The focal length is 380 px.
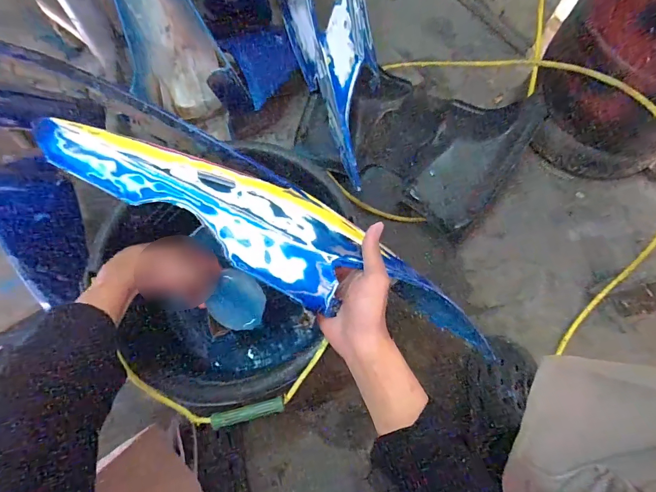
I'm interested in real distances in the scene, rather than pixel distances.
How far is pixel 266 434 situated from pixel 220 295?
0.28 m

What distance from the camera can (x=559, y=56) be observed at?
2.254ft

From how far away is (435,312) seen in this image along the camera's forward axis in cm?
48.4

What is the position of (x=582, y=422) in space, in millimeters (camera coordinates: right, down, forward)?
(280, 195, 419)

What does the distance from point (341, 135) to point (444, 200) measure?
0.23m

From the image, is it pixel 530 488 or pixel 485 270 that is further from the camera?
pixel 485 270

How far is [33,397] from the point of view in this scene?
10.75 inches

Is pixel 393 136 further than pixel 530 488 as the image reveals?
Yes

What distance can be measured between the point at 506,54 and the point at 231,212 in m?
0.84

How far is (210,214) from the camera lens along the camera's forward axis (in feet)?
1.16

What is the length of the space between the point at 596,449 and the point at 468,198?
426 millimetres

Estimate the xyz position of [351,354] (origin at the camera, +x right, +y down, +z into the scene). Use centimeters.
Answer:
(2.3, 10.7, 37.5)

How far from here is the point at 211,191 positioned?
359 mm

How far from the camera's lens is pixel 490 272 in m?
0.70

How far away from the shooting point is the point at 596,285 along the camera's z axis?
0.69 meters

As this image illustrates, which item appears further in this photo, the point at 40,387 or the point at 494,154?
the point at 494,154

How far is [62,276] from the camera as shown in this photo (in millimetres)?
597

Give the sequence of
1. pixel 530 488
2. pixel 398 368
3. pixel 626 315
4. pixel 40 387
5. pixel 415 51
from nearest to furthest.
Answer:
1. pixel 40 387
2. pixel 398 368
3. pixel 530 488
4. pixel 626 315
5. pixel 415 51

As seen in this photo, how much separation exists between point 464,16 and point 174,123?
842 millimetres

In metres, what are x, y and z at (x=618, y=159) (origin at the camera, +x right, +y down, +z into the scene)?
(0.541, -0.161, 0.707)

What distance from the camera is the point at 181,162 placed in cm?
36.4

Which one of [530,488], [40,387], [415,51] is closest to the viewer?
[40,387]

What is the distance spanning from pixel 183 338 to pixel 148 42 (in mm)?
609
